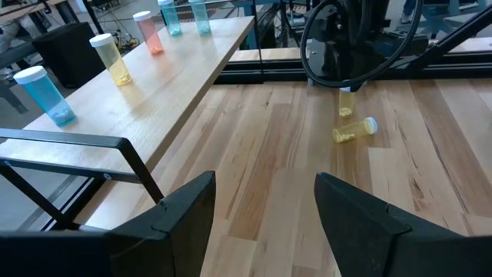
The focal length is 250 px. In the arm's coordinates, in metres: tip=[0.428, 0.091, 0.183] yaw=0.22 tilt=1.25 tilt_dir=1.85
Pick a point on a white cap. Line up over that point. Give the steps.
White cap: at (31, 74)
Spot straight below the gripper: below the image
Gap right in the image ≈ -0.219 m
Gap up in the image ≈ 0.152 m
Image right, in the arm's axes = (cos(yaw), sin(yaw)) = (cos(0.22), sin(0.22)) = (0.976, 0.218)
Image up, in the arm's axes = (-sin(yaw), cos(yaw)) = (-0.218, 0.976)
Move = gap right · image right + gap up · image up = -0.219 · (0.976, 0.218) + 0.152 · (-0.218, 0.976) = (-0.247, 0.101) m
New position = tip + move = (0.428, 0.091) + (-0.247, 0.101) = (0.181, 0.192) m
Distance to move = √((-0.247)² + 0.101²) = 0.267 m
Lined up to begin with (within 0.02 m)? 0.267 ≥ 0.02, so no
